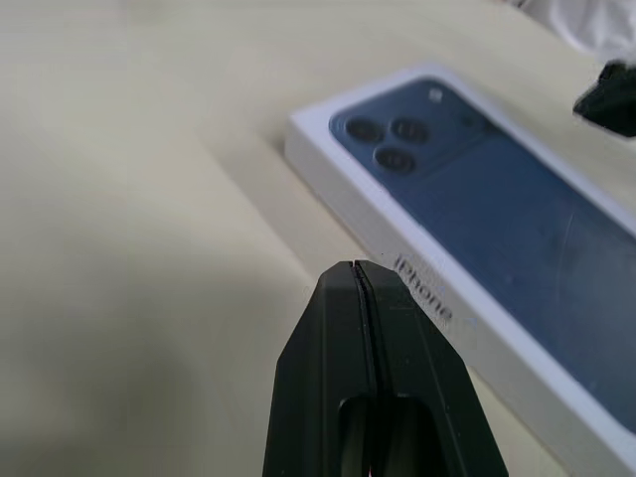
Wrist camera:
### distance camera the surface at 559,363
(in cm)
The surface at 559,363 sits about 11.2 centimeters away.

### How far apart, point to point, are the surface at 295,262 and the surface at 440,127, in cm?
I'd say 8.7 centimeters.

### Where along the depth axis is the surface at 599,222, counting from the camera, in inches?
The surface at 599,222 sits about 6.2 inches away.

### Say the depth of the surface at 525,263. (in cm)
Roughly 12.9 centimeters.

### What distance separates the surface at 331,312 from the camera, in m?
It's about 0.069 meters away.

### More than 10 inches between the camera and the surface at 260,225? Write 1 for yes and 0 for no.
0

